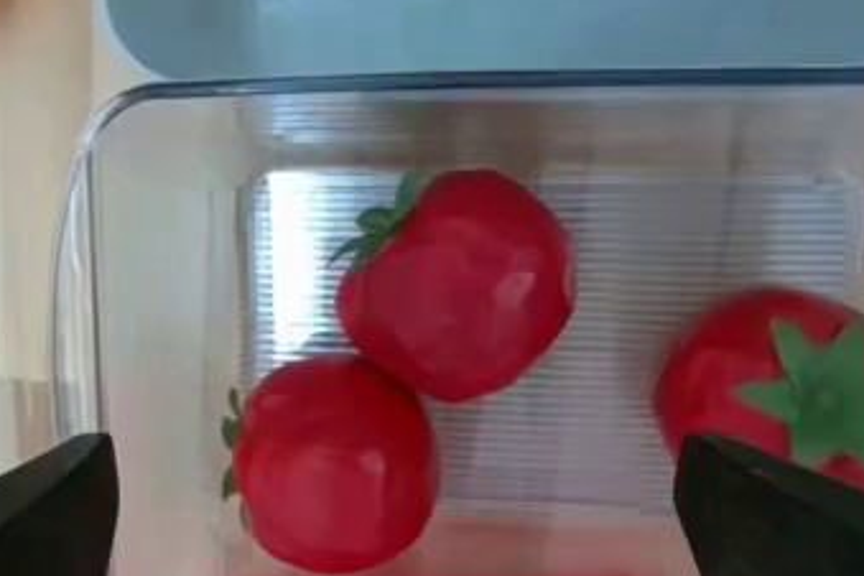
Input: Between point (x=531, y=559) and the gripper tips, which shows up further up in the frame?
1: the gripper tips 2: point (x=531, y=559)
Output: 1: the gripper tips
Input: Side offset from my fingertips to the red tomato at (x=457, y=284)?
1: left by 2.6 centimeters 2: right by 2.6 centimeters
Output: 2: right by 2.6 centimeters
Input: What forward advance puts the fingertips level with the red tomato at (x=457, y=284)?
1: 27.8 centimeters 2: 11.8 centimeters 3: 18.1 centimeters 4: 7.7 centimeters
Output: 2: 11.8 centimeters
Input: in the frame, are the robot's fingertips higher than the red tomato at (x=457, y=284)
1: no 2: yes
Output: 1: no
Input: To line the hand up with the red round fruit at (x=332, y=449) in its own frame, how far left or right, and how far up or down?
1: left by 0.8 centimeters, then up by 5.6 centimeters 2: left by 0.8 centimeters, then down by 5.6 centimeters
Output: 2: left by 0.8 centimeters, then down by 5.6 centimeters
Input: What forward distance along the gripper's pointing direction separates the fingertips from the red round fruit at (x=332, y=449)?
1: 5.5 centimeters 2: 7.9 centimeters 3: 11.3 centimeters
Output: 3: 11.3 centimeters
